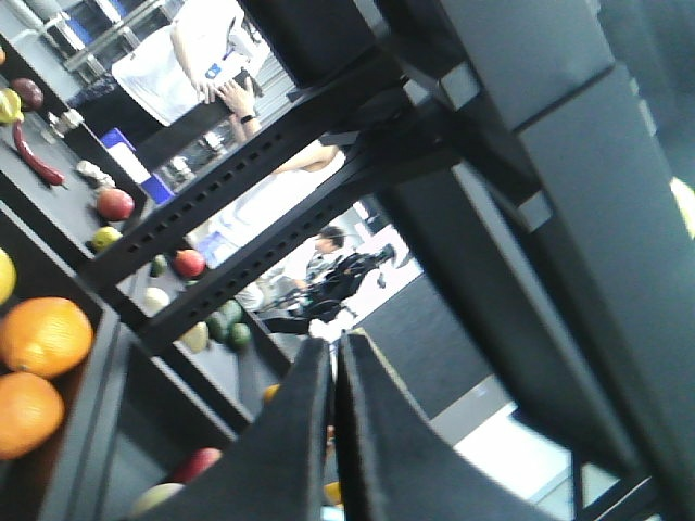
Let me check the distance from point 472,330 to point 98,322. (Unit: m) roughly 1.033 meters
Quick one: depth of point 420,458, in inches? Looks like 2.9 inches.
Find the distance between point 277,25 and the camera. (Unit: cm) The camera is 112.2 centimeters from point 277,25.
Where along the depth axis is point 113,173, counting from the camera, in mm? Roughly 1477 millimeters.
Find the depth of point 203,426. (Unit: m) Around 0.853 meters.
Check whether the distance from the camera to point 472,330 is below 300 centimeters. Yes.
